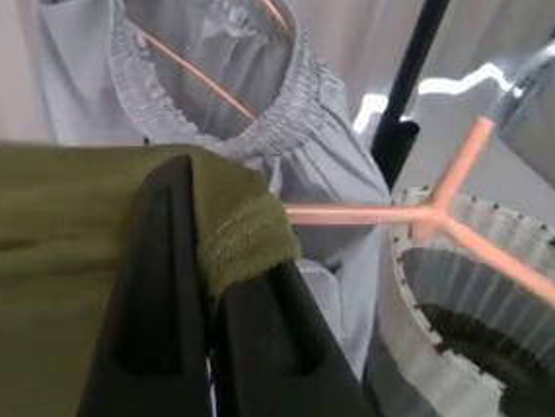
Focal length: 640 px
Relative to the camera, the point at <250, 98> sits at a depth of fifty-four centimetres.
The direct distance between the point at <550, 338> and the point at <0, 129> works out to one hundred thirteen centimetres.
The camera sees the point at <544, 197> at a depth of one hundred eighty-four centimetres.
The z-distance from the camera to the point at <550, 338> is one hundred twenty-seven centimetres.
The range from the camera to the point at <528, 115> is one hundred ninety centimetres.
